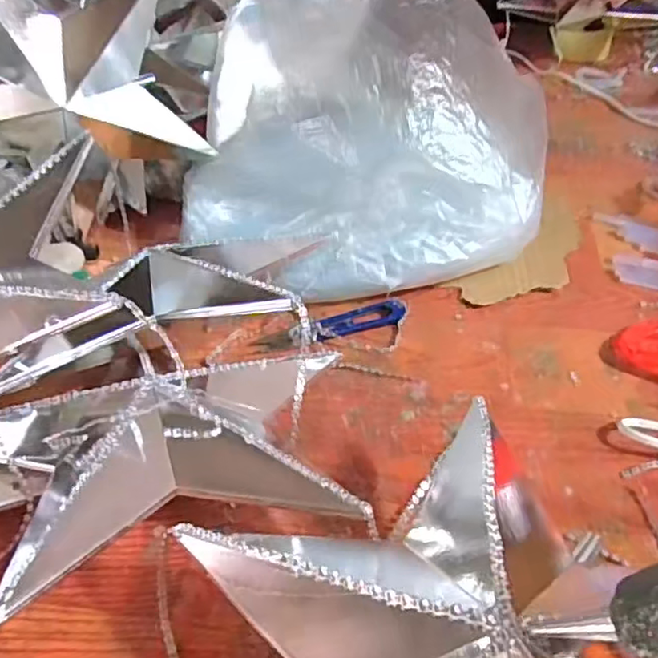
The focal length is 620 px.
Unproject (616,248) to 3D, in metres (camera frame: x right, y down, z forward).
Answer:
(0.260, -0.073, 0.561)

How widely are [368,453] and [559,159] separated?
0.490 metres

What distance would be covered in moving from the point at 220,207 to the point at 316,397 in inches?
7.45

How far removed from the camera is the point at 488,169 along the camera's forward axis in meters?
0.476

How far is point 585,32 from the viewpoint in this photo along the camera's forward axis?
0.993 metres

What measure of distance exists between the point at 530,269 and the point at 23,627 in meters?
0.443

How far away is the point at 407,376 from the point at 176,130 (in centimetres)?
31.6

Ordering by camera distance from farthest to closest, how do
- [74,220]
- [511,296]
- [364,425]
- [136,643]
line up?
[74,220], [511,296], [364,425], [136,643]

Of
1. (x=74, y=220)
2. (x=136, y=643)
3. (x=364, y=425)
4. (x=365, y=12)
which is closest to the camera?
(x=136, y=643)

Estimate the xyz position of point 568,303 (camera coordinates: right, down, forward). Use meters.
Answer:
(0.192, -0.021, 0.498)

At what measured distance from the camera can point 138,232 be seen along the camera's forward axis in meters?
0.630

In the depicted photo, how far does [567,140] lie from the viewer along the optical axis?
2.475 feet

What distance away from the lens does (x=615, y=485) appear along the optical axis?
0.363m

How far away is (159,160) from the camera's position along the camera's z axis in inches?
25.29

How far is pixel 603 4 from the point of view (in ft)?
3.111

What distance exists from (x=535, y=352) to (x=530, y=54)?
749mm

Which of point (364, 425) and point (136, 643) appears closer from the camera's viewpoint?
point (136, 643)

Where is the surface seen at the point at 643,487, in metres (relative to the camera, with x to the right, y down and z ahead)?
(0.180, 0.091, 0.357)

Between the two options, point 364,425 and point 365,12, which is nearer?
point 364,425

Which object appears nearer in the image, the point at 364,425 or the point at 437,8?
the point at 364,425

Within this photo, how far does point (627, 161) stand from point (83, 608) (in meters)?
0.695

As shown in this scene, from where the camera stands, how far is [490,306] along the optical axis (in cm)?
49.8

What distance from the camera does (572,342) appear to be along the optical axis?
461 mm
